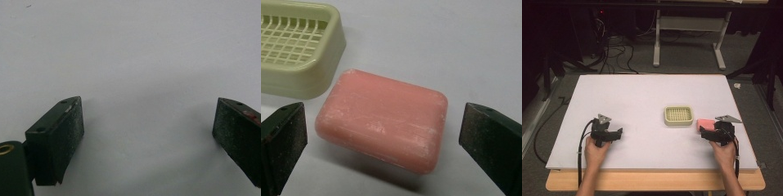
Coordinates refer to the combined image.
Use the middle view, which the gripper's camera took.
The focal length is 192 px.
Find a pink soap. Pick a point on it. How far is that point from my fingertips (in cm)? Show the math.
Where the fingertips would meet: pixel (382, 116), depth ≈ 11.2 cm
Pink soap: pixel (383, 119), depth ≈ 11.5 cm
Forward = object depth − fingertip depth = 11.5 − 11.2 = 0.3 cm
Right of the fingertips ≈ 0.1 cm
Down from the fingertips ≈ 0.2 cm
Straight-line distance = √(forward² + right² + down²) = √(0.3² + 0.1² + 0.2²) = 0.4 cm
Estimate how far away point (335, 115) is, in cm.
11.7
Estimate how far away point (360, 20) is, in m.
0.211
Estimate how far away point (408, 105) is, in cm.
11.9
